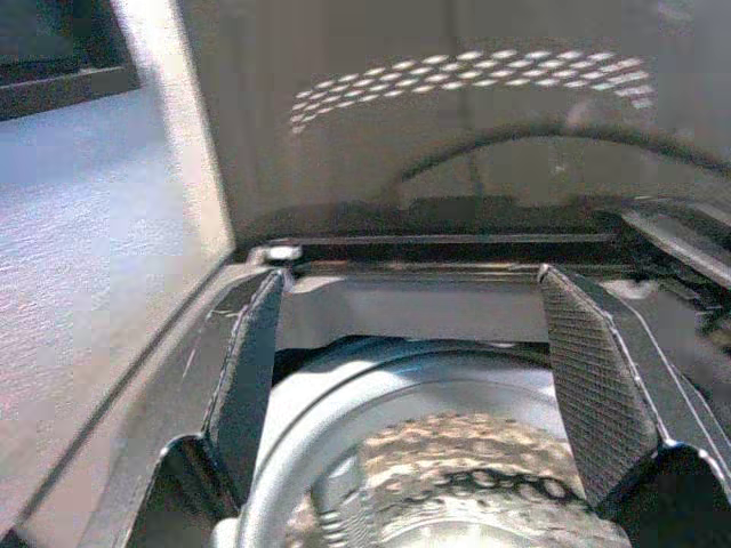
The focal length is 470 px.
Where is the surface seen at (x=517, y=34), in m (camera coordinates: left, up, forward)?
(-0.110, 0.177, 0.344)

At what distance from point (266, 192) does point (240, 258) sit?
0.07 meters

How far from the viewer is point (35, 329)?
0.44 meters

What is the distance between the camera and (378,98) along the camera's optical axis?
388 millimetres

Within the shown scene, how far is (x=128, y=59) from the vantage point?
0.50 metres

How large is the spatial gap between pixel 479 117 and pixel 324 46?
13.8 centimetres

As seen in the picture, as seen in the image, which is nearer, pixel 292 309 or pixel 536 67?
pixel 536 67

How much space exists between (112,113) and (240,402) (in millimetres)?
535

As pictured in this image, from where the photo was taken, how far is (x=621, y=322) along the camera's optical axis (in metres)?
0.08

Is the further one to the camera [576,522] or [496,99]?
[576,522]

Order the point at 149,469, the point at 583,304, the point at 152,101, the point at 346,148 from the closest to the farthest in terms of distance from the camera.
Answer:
the point at 149,469
the point at 583,304
the point at 346,148
the point at 152,101

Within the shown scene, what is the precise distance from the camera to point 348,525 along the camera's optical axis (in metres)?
0.57

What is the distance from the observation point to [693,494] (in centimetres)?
6.3

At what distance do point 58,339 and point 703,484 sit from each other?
0.53 metres

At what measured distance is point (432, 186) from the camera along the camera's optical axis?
0.42 meters

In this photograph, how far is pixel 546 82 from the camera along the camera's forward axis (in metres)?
0.36

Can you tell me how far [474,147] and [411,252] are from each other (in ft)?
0.36

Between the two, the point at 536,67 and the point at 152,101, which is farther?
the point at 152,101

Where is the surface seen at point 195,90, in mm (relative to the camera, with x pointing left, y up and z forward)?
(162, 170, 431)

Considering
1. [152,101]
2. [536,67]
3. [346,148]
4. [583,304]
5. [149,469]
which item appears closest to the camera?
[149,469]

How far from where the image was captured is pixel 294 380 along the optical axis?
46.5cm

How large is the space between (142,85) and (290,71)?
231 mm

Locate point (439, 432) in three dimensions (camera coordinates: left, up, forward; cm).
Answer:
(-8.9, -20.4, 59.5)
